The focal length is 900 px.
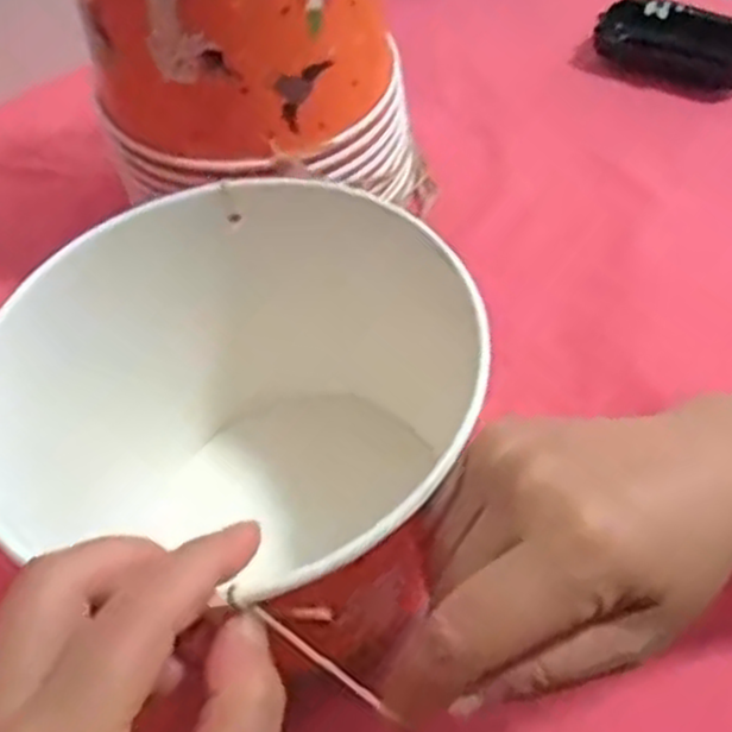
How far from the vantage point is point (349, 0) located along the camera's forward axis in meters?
0.430

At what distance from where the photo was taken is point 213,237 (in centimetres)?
36.3

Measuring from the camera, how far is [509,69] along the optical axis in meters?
0.642

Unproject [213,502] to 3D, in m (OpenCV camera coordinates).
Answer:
(-0.058, 0.053, 0.378)

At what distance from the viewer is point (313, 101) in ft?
1.444

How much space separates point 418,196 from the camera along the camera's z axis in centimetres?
54.4

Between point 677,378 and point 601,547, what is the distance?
0.263 meters

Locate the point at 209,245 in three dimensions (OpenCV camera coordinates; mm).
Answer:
(-59, -48, 365)

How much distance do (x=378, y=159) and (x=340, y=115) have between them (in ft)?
0.153

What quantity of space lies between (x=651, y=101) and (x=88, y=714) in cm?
53.3

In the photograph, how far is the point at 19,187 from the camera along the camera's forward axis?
585 mm

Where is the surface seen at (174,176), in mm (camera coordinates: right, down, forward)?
(-92, -96, 465)

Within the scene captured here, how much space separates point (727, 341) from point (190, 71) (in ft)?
1.000

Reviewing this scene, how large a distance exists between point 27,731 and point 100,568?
0.149 ft

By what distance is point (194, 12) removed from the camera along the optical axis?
0.399m

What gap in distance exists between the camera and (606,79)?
2.022 ft

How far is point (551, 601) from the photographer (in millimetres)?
217
